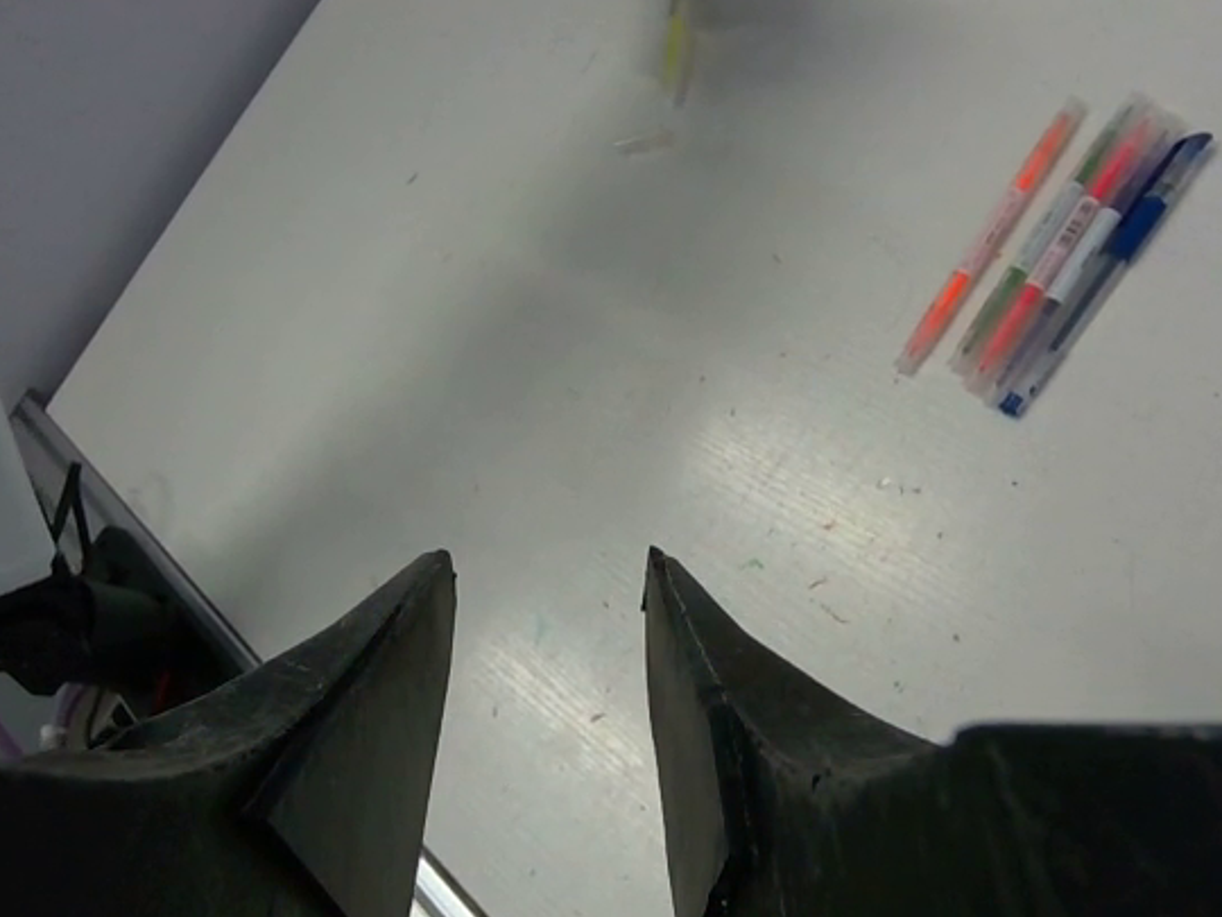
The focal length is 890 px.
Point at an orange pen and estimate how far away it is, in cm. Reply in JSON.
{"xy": [1053, 141], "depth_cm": 42.0}
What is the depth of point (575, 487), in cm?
48.3
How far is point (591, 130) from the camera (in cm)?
55.5
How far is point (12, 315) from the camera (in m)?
0.707
